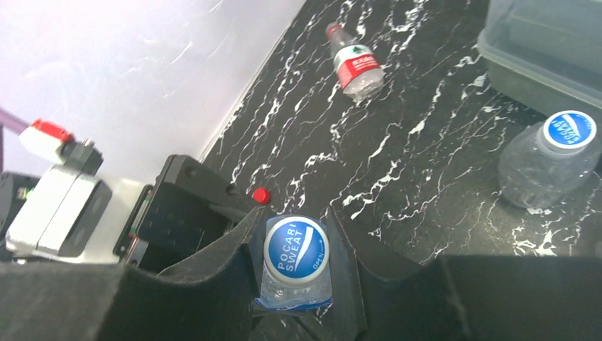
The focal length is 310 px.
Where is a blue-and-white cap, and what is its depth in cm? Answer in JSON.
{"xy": [295, 245], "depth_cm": 13.2}
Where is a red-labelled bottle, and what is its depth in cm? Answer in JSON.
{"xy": [360, 74], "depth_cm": 51.3}
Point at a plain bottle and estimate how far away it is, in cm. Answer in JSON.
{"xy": [550, 156], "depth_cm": 23.9}
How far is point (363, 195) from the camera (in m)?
0.507
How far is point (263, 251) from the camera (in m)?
0.132
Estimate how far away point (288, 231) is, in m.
0.135
